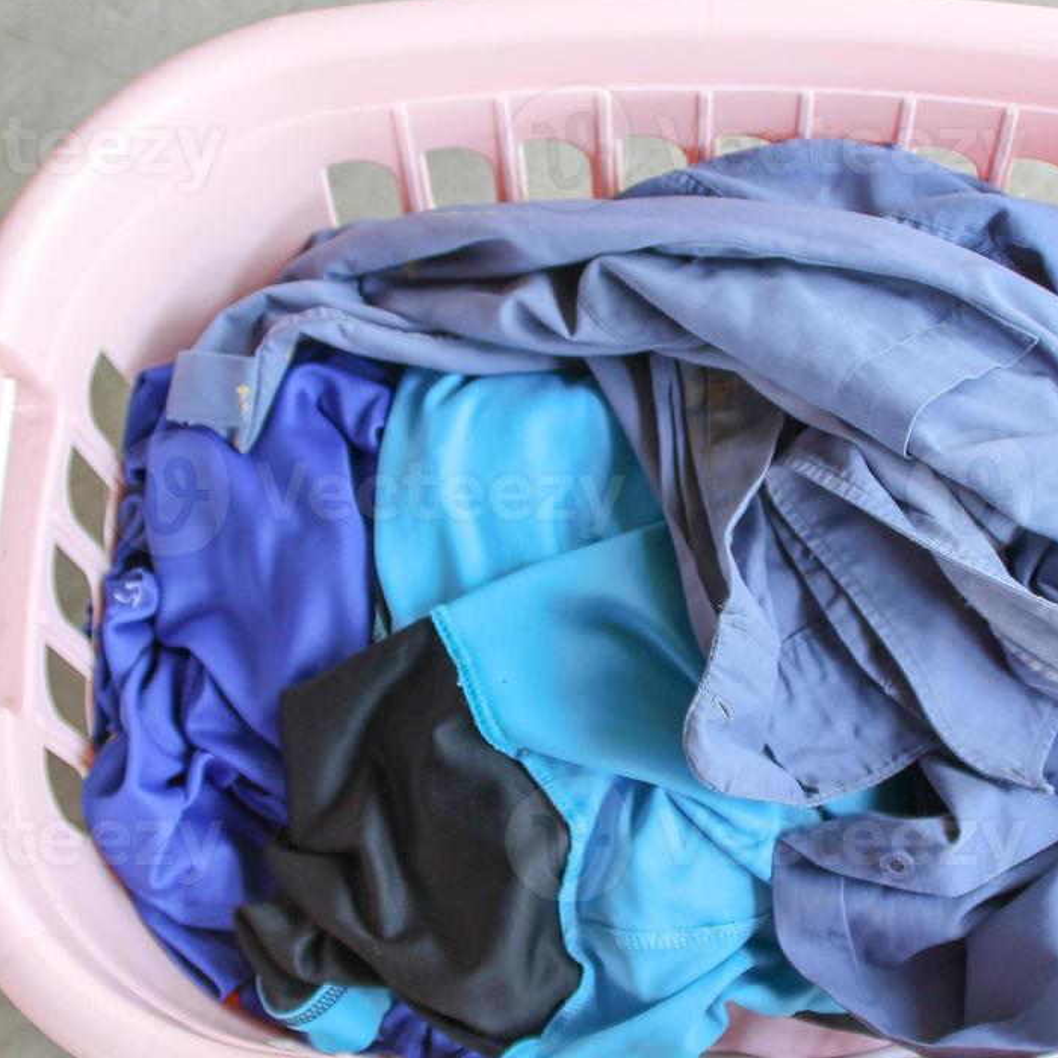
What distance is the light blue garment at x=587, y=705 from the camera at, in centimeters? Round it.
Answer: 80 centimeters
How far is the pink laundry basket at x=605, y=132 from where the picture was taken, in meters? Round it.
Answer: 0.87 meters
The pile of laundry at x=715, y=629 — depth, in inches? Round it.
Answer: 30 inches
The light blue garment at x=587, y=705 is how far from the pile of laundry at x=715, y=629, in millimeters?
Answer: 66 millimeters
